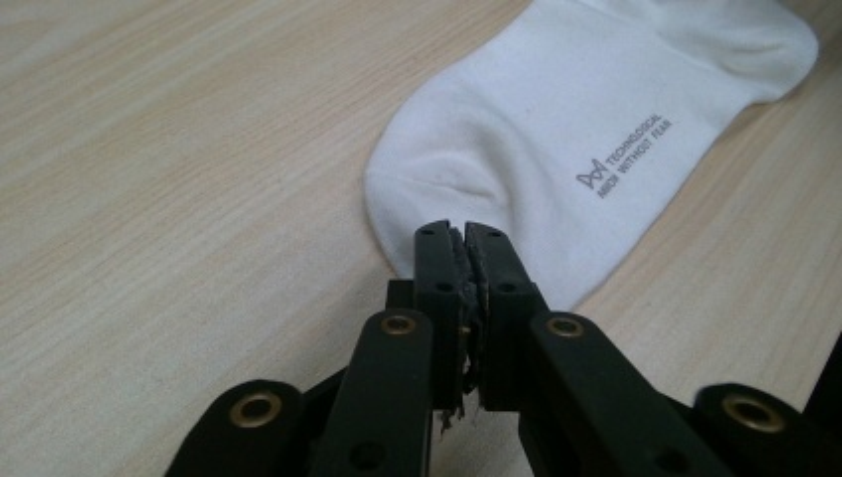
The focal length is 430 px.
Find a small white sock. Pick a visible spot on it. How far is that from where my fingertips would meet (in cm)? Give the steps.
Where the fingertips would meet: at (457, 267), depth: about 11.4 cm
Small white sock: at (545, 144), depth: about 13.9 cm
Ahead = object depth - fingertip depth = 13.9 - 11.4 = 2.5 cm
Right of the fingertips: about 3.0 cm
Down from the fingertips: about -3.8 cm
Distance = sqrt(ahead^2 + right^2 + down^2) = sqrt(2.5^2 + 3.0^2 + (-3.8)^2) = 5.4 cm
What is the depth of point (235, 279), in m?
0.111
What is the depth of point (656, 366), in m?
0.112
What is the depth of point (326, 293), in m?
0.112
